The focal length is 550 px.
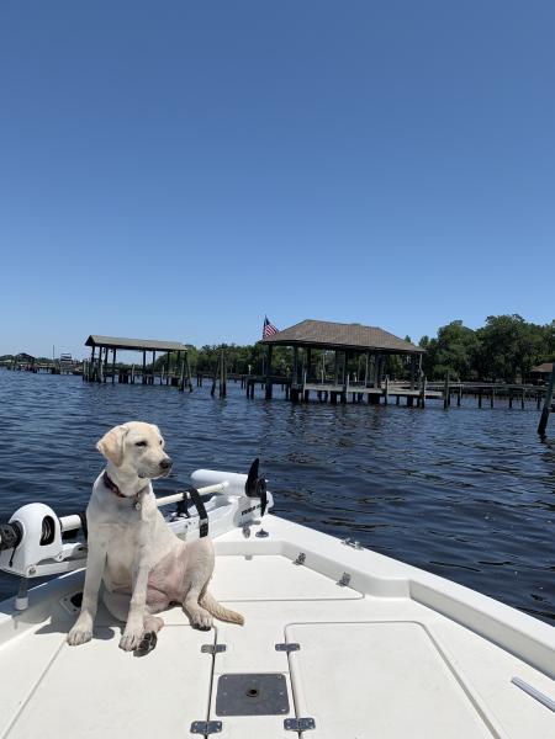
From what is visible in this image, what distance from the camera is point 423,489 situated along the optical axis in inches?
434

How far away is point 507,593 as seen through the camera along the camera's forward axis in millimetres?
5832

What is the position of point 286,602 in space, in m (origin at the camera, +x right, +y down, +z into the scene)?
(0.06, 1.52, 3.56)

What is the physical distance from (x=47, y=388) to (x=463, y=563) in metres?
45.4

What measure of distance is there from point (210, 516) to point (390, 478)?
7.96 meters

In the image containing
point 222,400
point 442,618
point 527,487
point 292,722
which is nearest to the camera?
point 292,722

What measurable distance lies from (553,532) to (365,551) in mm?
5391

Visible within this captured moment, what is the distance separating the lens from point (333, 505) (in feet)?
30.1

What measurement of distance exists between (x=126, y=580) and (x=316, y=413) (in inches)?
1155

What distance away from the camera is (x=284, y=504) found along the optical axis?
29.8 feet

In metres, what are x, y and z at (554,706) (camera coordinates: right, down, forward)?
(1.22, 1.49, 2.42)

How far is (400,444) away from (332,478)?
795 centimetres

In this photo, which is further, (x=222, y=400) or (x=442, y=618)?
(x=222, y=400)

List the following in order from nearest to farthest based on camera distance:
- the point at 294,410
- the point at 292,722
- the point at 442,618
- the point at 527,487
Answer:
1. the point at 292,722
2. the point at 442,618
3. the point at 527,487
4. the point at 294,410

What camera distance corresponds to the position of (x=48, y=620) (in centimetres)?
321

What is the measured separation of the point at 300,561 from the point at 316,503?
16.6 feet

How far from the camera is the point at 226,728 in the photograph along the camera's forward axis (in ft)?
7.38

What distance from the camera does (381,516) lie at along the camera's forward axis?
8.64 metres

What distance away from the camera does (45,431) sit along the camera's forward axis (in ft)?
53.7

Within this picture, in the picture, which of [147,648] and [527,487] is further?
[527,487]

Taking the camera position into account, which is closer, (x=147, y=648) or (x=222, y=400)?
(x=147, y=648)

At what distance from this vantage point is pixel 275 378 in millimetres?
44219

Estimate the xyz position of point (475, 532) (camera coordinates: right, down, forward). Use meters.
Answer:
(2.93, 2.42, 8.11)
